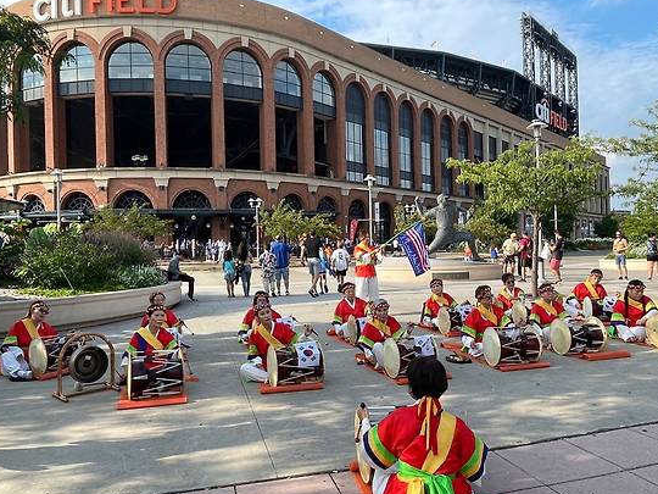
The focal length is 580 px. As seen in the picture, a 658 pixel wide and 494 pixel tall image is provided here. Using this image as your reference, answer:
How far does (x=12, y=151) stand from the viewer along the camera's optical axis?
4584cm

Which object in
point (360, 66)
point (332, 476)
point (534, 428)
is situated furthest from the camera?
point (360, 66)

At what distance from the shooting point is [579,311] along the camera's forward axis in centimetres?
1025

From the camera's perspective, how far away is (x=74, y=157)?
2092 inches

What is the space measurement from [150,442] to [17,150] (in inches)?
1883

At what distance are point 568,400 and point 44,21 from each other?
4754 centimetres

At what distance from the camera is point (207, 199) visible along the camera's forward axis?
144ft

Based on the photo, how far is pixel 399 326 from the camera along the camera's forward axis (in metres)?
8.49

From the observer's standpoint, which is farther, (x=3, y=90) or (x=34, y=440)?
(x=3, y=90)

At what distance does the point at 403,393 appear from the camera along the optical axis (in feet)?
22.3

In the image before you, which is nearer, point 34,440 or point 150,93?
point 34,440

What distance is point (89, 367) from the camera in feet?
23.5

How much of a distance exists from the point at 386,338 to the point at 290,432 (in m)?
2.87

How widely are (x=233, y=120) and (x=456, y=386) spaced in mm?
48713

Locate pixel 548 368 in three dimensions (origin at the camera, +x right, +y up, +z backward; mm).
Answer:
(3043, -1685, -7876)

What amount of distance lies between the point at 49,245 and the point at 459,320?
33.4 feet

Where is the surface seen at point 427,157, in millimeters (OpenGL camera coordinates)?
(11228, 10172, -65379)

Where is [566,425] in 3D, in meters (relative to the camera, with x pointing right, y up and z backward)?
(2.29, -1.72, -5.50)

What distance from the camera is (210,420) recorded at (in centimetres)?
595

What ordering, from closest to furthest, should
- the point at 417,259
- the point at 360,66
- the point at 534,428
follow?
the point at 534,428
the point at 417,259
the point at 360,66

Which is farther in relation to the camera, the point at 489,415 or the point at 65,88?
the point at 65,88

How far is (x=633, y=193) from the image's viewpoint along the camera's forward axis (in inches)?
747

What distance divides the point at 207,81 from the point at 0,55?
36.0 m
